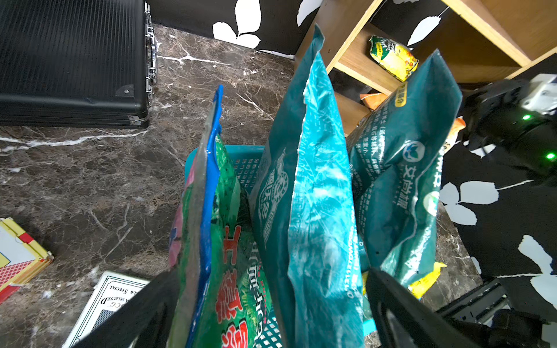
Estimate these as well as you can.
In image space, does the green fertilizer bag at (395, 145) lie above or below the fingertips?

The green fertilizer bag at (395, 145) appears above the fingertips in the photo.

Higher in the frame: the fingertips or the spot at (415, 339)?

In the frame, the fingertips appear higher than the spot at (415, 339).

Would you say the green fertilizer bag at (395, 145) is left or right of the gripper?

Right, no doubt.

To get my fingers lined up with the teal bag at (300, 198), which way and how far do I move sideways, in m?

Best guess: 0.016 m to the right.

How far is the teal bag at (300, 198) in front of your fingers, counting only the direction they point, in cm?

About 3.5 cm along the axis.

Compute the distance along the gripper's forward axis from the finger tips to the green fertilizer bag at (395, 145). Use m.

That'd be 0.110 m.

